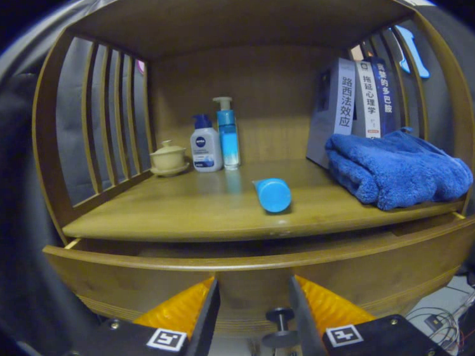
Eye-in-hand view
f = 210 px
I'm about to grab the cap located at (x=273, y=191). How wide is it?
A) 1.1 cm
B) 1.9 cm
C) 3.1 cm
C) 3.1 cm
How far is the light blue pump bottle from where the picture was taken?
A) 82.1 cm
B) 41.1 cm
B) 41.1 cm
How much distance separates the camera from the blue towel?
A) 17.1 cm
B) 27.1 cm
A) 17.1 cm
